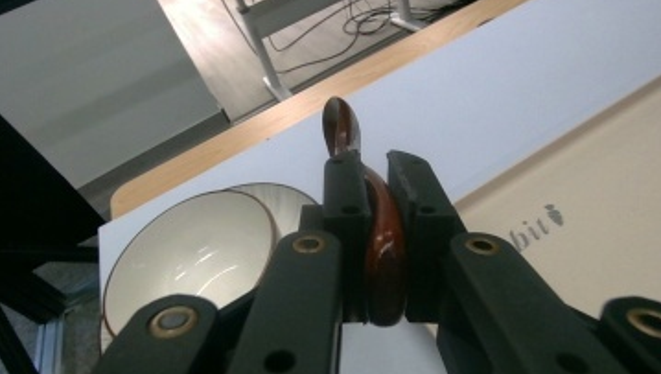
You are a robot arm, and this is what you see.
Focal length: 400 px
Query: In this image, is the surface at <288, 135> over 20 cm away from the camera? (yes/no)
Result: yes
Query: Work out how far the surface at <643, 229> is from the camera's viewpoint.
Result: It's 9.9 in away.
